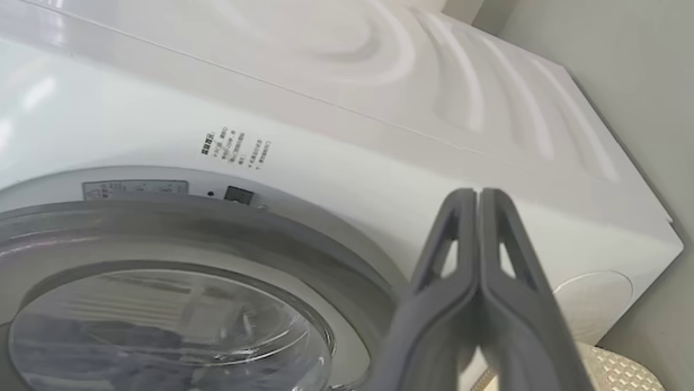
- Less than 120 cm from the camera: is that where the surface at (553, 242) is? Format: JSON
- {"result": true}
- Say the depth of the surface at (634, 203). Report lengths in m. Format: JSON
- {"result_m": 0.583}
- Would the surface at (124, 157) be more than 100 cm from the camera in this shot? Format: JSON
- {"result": false}
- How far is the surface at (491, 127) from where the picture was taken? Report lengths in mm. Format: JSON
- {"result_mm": 589}
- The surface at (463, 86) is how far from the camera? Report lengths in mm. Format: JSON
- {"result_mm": 653}
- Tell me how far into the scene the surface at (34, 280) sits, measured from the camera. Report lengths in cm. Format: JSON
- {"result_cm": 52.2}
